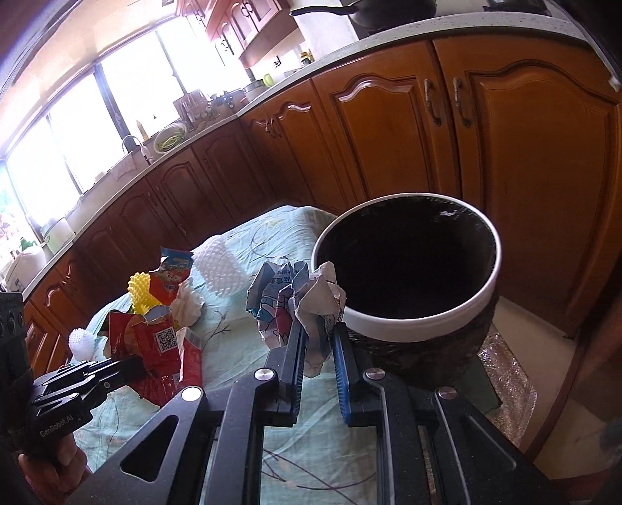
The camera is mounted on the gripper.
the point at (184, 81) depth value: 139.3 cm.
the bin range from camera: 15.7 cm.
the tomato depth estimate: Not in view.
